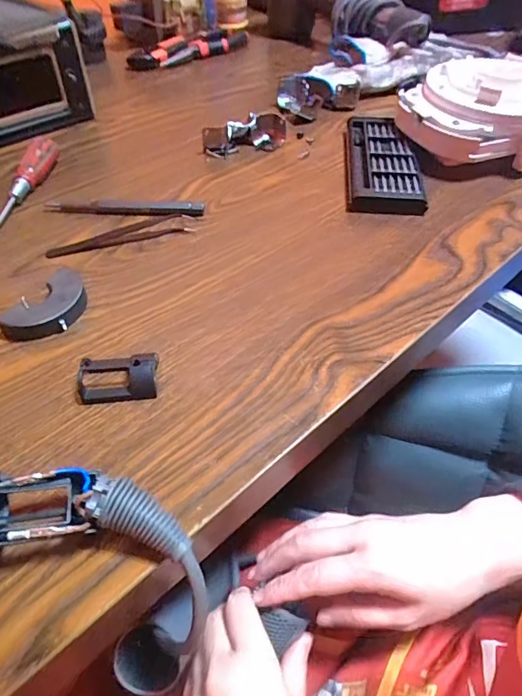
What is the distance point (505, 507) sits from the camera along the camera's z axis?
295 mm

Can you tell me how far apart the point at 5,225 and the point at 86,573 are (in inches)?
11.87

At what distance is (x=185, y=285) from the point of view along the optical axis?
13.42 inches

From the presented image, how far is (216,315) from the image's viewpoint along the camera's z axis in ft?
1.048

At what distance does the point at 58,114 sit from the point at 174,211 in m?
0.224

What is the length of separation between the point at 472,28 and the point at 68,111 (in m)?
0.606

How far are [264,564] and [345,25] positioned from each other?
686 mm

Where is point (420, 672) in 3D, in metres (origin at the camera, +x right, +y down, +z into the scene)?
(0.100, 0.203, 0.289)

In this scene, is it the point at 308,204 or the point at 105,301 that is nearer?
the point at 105,301

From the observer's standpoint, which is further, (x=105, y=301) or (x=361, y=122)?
(x=361, y=122)

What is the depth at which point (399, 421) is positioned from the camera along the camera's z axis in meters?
0.478

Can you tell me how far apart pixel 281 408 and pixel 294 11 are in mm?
644

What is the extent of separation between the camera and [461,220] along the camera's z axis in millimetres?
395

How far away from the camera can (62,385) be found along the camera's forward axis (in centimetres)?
27.7

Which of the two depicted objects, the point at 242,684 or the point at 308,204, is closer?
the point at 242,684

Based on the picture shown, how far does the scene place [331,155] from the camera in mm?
469

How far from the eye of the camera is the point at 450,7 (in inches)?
26.88

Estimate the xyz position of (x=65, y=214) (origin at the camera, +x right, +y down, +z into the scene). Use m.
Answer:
(-0.168, -0.115, 0.396)

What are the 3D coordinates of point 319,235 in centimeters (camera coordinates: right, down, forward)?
(4.9, -9.3, 38.4)

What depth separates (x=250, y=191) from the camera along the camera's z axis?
0.423 metres

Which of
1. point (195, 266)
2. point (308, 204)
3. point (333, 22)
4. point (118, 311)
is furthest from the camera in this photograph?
point (333, 22)

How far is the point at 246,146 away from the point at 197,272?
199mm

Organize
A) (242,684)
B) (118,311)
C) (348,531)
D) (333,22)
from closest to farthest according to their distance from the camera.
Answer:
(242,684)
(348,531)
(118,311)
(333,22)
